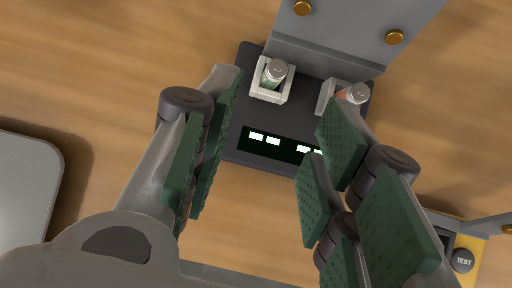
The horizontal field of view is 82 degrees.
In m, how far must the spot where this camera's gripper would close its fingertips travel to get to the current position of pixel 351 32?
0.097

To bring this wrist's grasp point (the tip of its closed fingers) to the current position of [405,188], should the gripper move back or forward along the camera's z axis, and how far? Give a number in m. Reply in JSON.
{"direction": "back", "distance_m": 0.051}

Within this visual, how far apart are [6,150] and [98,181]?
0.067 metres

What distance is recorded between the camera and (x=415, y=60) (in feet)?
0.905

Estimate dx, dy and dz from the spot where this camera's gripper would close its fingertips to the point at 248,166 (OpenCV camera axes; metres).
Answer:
(-0.013, 0.017, 0.110)

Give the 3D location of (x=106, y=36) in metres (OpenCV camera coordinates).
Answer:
(-0.125, -0.090, 0.247)

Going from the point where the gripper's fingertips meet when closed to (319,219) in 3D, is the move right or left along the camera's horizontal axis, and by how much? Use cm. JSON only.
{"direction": "right", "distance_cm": 1.7}

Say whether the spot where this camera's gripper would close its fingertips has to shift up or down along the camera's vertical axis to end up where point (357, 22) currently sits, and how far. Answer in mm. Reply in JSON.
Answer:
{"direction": "up", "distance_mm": 71}

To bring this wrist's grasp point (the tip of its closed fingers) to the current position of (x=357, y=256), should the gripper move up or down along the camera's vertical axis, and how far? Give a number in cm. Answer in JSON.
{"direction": "down", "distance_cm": 3.4}

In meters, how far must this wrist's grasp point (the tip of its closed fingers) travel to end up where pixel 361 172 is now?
0.044

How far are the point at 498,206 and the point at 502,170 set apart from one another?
0.114ft

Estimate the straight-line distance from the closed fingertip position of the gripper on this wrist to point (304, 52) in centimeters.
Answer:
9.5

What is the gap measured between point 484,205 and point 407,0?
9.18 inches

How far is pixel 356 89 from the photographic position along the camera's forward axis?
0.196 meters

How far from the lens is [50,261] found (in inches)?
1.26

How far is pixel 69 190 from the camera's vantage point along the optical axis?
244 millimetres

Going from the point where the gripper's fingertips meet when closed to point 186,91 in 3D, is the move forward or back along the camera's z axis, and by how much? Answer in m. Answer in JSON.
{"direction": "back", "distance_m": 0.042}

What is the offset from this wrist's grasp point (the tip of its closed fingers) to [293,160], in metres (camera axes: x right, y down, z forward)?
(0.024, 0.012, 0.112)

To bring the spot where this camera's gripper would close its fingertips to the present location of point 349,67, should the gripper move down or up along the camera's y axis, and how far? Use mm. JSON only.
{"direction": "up", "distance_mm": 54}

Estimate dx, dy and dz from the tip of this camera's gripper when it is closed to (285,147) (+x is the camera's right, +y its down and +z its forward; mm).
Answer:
(17, 1, 111)
